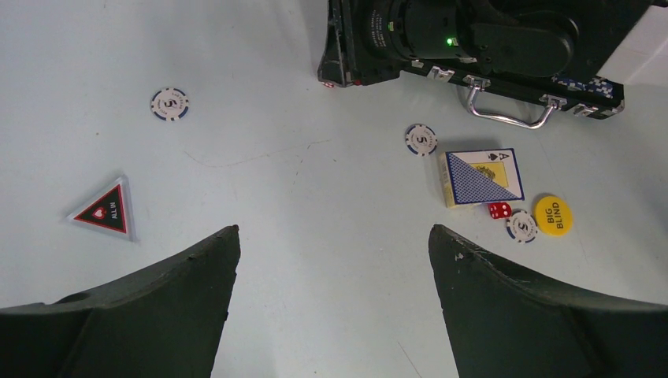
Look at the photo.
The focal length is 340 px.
The depth at pixel (529, 23) is 188 mm.
Pixel (198, 357) is at a depth of 105 mm.
Pixel (407, 352) sits 358 mm from the camera.
Pixel (421, 101) and pixel (651, 65) differ in depth, and the closer of them is pixel (651, 65).
The estimated depth of pixel (70, 87) from the camera is 374 mm.
Measured in 3D, the distance from pixel (70, 87) to pixel (407, 352) is 471 mm.
Measured point to point, pixel (198, 357) and pixel (298, 176) are 290 mm apart.
Pixel (298, 176) is at a depth of 387 mm.
